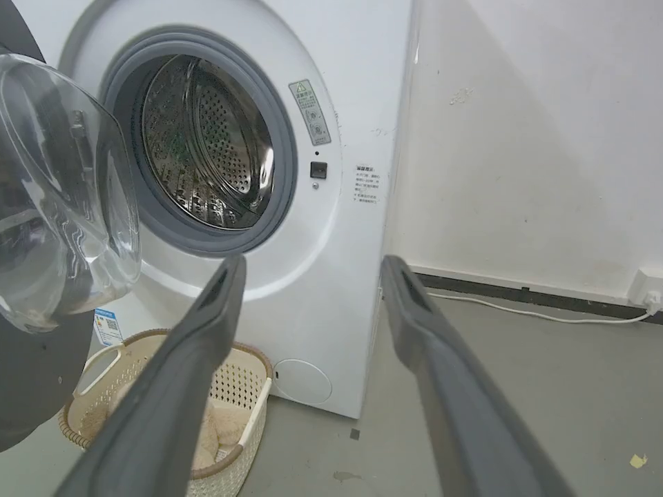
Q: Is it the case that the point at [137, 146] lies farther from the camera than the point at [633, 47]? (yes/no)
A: no
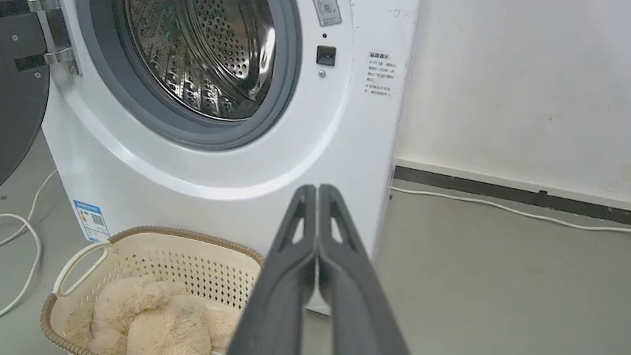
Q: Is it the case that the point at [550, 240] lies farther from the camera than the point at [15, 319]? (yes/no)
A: yes
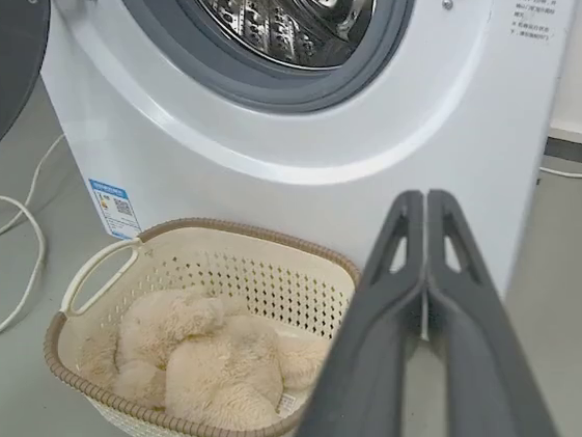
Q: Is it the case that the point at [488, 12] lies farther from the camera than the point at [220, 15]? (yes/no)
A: no
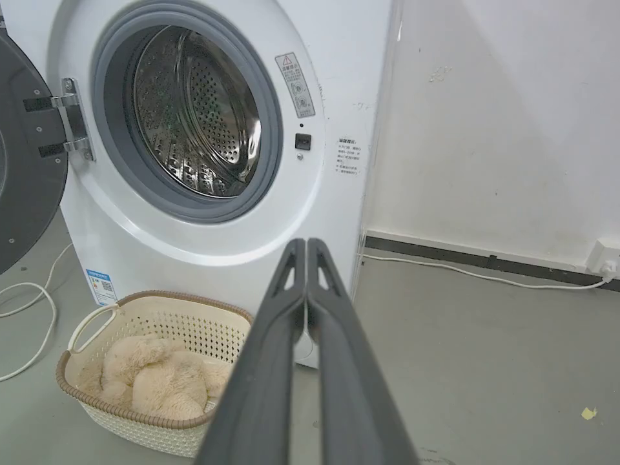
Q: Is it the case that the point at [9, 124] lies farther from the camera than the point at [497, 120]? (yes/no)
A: no
